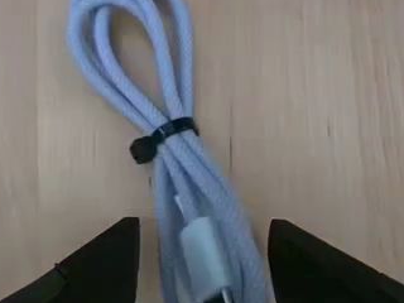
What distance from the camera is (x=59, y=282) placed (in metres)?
0.066

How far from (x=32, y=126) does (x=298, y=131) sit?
0.083 metres

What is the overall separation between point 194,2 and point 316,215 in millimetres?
77

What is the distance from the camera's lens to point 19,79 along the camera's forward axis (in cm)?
12.7

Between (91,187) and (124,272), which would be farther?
(91,187)

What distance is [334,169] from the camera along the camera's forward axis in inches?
5.06

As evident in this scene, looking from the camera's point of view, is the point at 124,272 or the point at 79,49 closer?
the point at 124,272

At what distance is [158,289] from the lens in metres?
0.118

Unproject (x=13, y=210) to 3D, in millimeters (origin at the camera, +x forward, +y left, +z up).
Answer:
(121, 58, -18)

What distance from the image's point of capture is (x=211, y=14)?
5.25 inches

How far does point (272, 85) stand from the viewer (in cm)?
13.1

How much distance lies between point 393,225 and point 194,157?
64 millimetres

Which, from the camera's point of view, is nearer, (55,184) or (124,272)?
(124,272)

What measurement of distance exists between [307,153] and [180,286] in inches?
2.18

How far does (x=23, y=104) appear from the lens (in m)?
0.125

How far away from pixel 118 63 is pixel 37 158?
3.9cm

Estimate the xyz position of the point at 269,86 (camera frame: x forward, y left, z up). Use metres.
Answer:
(0.131, -0.021, 0.020)

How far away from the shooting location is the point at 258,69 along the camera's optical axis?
5.19 inches

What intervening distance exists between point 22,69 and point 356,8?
0.109 m

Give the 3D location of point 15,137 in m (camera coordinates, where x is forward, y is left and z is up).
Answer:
(0.124, 0.059, 0.005)

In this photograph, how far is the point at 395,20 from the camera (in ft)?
0.451
